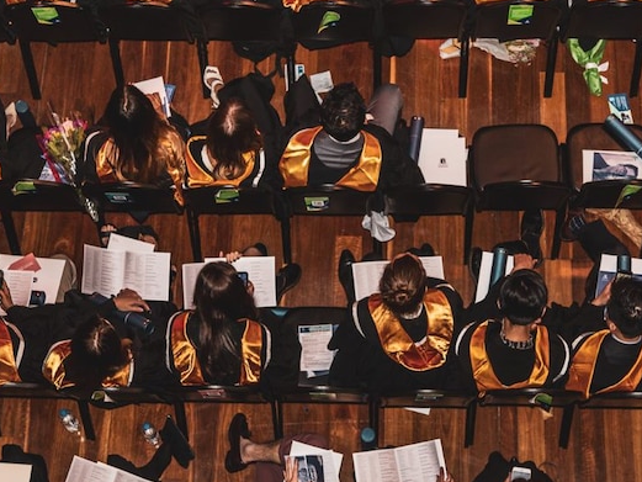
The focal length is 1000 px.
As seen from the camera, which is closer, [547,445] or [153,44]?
[547,445]

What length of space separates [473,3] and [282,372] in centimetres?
242

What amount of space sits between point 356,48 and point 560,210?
1.83 meters

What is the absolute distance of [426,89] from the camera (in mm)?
6417

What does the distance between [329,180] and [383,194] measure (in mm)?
317

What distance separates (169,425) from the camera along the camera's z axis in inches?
221

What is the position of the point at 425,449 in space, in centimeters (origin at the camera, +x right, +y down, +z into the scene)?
(56, 111, 534)

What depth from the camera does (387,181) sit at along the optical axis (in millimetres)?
5483

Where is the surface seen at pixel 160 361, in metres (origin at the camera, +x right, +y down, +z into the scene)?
(-0.83, 0.63, 5.23)

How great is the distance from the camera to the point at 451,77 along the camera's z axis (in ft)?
21.1

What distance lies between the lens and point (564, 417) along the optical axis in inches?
211

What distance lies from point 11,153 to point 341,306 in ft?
6.98

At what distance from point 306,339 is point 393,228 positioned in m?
1.04

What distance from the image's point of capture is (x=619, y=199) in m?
5.39

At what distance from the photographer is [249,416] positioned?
18.8ft

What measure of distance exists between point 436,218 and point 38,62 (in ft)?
9.27

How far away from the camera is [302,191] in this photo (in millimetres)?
5271

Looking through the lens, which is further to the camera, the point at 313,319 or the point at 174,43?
the point at 174,43

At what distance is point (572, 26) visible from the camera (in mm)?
5764

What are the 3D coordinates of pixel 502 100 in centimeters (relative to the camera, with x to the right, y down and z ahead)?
(117, -90, 636)
